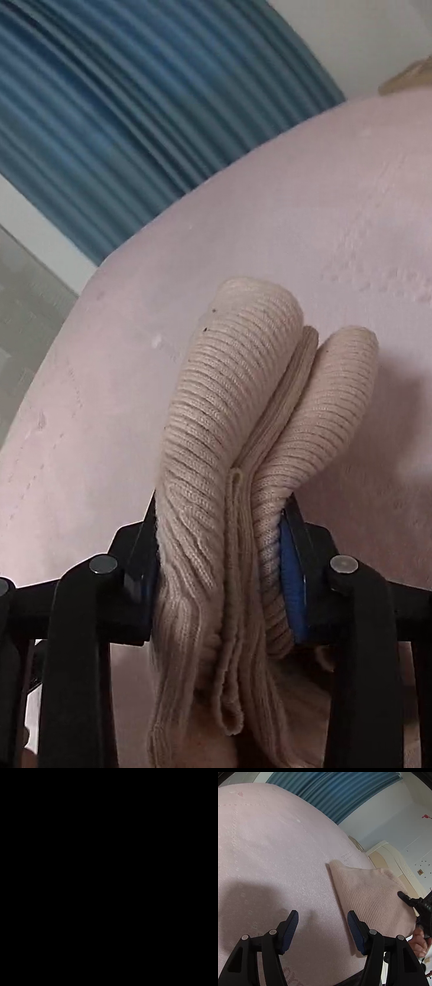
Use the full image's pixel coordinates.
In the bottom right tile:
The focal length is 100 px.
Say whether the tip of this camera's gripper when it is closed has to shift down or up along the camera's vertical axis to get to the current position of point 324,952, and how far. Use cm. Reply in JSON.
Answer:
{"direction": "down", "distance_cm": 8.7}

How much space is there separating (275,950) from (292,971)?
90 mm

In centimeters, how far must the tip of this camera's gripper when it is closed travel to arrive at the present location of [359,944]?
6.9

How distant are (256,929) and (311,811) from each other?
1035 millimetres

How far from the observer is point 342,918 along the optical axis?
243 mm

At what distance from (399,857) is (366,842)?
1.037 m

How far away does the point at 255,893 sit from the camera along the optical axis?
123 millimetres

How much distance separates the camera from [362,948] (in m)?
0.060

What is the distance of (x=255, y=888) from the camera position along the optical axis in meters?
0.127

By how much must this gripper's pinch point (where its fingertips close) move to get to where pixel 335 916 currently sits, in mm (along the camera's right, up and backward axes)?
(27, -44, -99)

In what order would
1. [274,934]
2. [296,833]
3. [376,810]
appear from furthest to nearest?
[376,810] → [296,833] → [274,934]

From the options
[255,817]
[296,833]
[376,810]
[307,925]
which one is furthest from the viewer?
[376,810]

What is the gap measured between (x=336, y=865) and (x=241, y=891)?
27.2 cm

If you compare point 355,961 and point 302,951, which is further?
point 355,961

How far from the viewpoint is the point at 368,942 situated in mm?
63

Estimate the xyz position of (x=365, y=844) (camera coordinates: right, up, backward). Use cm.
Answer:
(99.5, 85.7, -225.3)

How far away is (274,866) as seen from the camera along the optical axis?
0.180 meters

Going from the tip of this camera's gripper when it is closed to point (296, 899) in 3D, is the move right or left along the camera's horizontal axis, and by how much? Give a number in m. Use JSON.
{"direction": "left", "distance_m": 0.049}

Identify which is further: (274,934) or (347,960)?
(347,960)

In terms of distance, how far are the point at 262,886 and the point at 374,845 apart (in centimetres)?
239.0

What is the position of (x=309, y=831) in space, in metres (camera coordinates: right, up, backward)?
(-0.070, 0.225, -0.446)

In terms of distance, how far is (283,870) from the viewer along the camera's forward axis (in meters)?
0.194

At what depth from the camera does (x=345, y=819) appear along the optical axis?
196.0 centimetres

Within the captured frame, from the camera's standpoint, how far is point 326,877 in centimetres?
30.4

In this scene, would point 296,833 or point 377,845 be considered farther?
point 377,845

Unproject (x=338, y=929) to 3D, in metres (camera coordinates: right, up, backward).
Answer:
(0.032, -0.114, -0.210)

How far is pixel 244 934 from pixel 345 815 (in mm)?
2388
